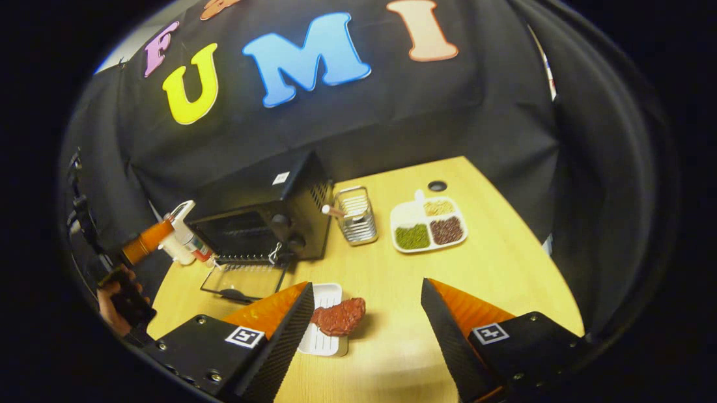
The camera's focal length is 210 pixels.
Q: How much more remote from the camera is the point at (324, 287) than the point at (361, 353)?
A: roughly 10.3 cm
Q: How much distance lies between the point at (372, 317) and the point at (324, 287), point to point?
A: roughly 10.6 cm
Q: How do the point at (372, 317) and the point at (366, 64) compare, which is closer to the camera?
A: the point at (372, 317)
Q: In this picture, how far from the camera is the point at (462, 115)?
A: roughly 51.3 cm
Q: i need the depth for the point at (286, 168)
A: roughly 45.1 cm
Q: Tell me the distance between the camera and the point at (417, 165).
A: roughly 63.1 cm
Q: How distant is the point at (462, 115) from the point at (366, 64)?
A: roughly 32.2 cm
